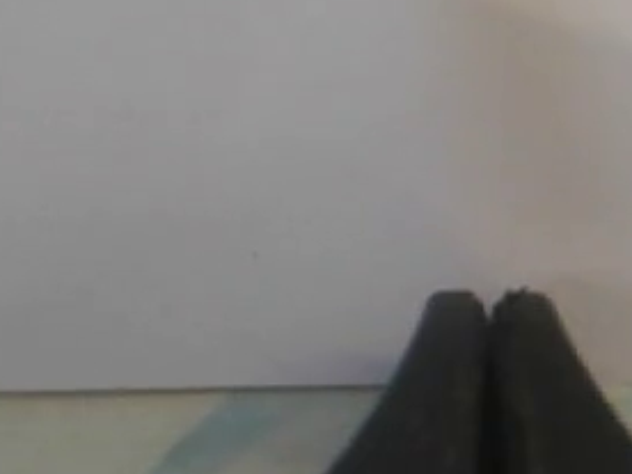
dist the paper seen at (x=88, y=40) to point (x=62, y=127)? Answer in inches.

0.4 inches

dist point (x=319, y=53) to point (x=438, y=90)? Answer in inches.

0.6 inches

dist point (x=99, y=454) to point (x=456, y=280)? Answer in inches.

1.7 inches

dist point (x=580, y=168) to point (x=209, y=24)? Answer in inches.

1.9 inches

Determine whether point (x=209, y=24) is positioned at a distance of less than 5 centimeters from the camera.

no

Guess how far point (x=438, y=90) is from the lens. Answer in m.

0.134 meters

